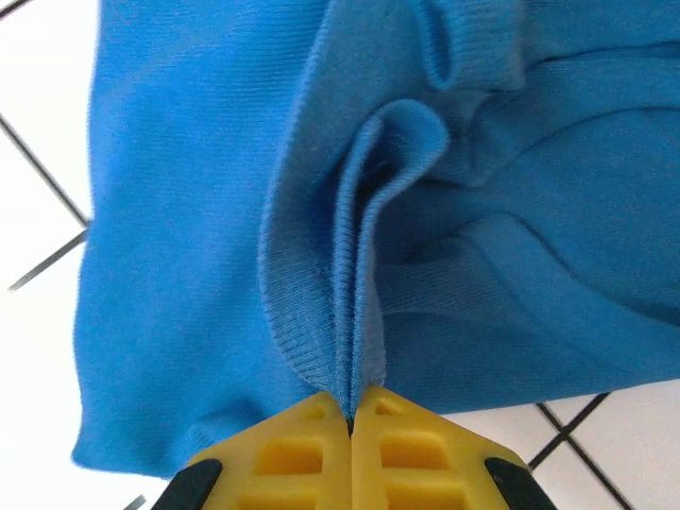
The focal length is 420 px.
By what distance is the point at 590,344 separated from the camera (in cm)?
17.4

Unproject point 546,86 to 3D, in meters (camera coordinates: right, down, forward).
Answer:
(0.093, -0.078, 0.187)

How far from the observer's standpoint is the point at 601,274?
7.18 inches

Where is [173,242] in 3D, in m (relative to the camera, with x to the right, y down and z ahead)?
(-0.059, -0.006, 0.149)

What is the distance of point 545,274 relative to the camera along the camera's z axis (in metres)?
0.175

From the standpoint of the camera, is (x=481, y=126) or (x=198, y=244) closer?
(x=198, y=244)

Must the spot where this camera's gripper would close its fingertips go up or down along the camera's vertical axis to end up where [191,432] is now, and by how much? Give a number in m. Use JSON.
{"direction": "down", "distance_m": 0.028}

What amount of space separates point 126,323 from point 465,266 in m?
0.132

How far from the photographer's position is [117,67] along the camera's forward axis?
0.152m

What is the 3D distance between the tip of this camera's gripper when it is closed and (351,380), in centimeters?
1.3

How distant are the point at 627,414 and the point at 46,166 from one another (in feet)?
0.911

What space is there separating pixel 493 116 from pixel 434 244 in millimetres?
63

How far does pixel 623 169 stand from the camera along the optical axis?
0.629 ft

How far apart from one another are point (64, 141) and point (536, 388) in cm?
22.7

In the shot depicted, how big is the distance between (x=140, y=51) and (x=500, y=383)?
189 millimetres

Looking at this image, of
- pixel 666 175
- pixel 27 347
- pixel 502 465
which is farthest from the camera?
pixel 666 175

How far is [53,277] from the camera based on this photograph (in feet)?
0.565

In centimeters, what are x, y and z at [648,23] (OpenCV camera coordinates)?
(14.1, -10.8, 19.0)

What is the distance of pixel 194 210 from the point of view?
0.146 meters

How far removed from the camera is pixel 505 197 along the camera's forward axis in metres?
0.183

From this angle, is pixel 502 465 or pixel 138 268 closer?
pixel 502 465

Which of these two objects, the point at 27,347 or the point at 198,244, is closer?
the point at 198,244

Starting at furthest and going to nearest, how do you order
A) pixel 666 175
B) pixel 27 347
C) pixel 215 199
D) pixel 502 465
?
pixel 666 175, pixel 27 347, pixel 215 199, pixel 502 465

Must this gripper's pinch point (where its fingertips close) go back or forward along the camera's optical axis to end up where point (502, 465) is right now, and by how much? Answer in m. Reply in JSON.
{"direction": "back", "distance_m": 0.033}

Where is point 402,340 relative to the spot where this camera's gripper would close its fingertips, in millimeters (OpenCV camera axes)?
(23, -1, 78)

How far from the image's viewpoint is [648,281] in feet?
0.607
